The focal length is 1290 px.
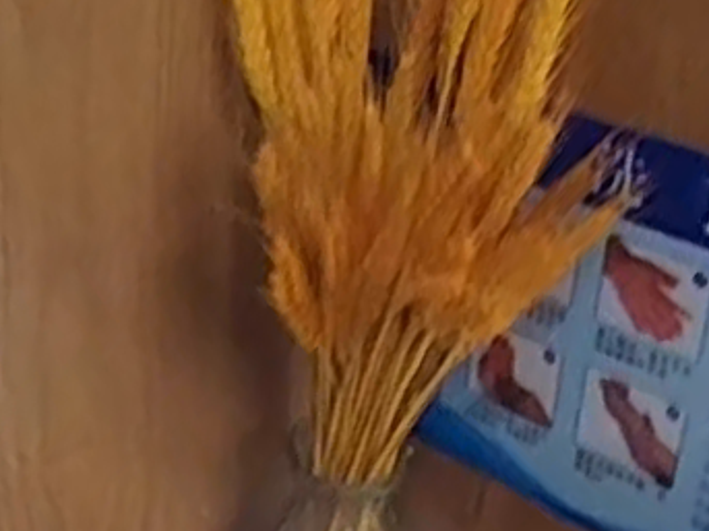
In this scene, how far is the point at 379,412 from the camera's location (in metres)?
0.586

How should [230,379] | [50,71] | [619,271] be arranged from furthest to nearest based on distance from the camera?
[230,379]
[619,271]
[50,71]

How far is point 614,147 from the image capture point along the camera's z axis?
21.28 inches

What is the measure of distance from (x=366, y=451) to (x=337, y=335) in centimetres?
8.1

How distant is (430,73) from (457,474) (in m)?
0.221

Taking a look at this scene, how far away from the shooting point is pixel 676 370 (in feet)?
1.820

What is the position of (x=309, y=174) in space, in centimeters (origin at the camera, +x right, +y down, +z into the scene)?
(-1.8, -3.5, 50.1)

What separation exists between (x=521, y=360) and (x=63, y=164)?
234 millimetres

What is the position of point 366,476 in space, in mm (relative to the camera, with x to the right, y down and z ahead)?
(6, 100, 605)

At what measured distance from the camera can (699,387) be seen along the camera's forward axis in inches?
21.58

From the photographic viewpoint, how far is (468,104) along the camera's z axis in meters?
0.539

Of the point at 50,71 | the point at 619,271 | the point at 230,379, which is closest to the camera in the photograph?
the point at 50,71

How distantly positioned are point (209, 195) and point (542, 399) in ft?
0.603

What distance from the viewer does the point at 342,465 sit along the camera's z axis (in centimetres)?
61.2

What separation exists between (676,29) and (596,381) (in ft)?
0.540

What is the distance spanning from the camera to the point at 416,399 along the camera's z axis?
1.889 ft

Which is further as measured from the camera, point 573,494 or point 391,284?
point 573,494

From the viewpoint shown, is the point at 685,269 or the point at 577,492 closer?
the point at 685,269

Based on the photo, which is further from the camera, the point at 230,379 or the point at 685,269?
the point at 230,379

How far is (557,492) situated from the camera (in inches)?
24.28

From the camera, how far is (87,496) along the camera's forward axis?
1.964 feet

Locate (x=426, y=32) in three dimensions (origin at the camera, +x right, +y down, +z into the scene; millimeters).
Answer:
(31, -101, 561)

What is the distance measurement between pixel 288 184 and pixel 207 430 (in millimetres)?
184
